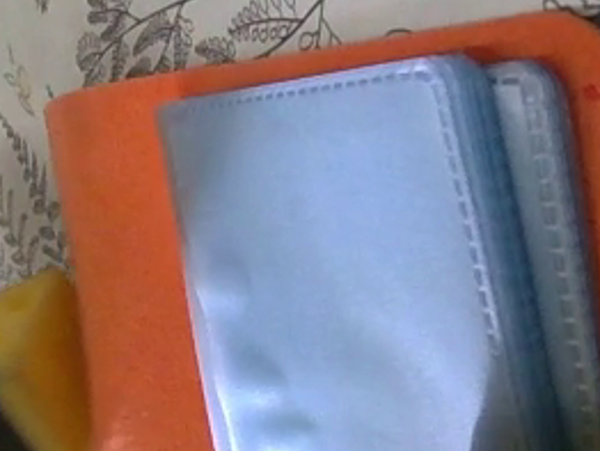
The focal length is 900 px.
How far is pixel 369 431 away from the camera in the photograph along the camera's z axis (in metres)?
0.106

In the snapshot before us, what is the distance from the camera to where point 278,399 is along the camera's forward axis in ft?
0.396

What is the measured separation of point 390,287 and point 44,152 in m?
0.129

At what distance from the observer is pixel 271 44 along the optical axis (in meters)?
0.117

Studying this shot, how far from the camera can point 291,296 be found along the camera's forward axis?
0.369ft

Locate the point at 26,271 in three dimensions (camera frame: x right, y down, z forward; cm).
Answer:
(-6.9, 1.1, 24.0)

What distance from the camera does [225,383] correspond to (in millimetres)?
130

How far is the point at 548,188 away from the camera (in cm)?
7.9

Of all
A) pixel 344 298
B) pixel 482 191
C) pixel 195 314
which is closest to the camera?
pixel 482 191

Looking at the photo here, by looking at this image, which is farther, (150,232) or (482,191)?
(150,232)

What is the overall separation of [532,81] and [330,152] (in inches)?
1.12

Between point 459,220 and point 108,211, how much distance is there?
0.083 m

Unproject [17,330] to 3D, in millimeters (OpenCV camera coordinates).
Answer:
(-49, 18, 164)

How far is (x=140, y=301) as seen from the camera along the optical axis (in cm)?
15.2

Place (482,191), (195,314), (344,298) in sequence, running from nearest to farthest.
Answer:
(482,191), (344,298), (195,314)

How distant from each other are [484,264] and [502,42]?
21mm

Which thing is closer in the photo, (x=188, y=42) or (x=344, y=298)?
(x=344, y=298)

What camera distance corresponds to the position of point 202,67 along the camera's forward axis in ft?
0.420

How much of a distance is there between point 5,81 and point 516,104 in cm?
16.4

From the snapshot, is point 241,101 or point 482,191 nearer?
point 482,191

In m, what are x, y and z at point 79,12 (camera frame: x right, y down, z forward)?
(-0.041, -0.040, 0.171)

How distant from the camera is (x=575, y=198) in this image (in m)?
0.078
